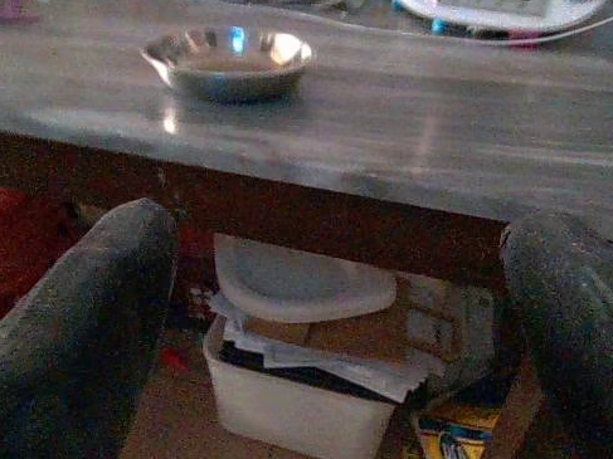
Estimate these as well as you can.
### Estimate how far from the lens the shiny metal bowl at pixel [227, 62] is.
About 431 mm.

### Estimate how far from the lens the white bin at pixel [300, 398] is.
About 796 mm.

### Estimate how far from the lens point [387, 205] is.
About 315 mm.

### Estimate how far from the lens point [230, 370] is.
About 804 mm.

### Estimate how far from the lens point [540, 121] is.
About 389 mm.

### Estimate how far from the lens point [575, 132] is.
About 377 mm.

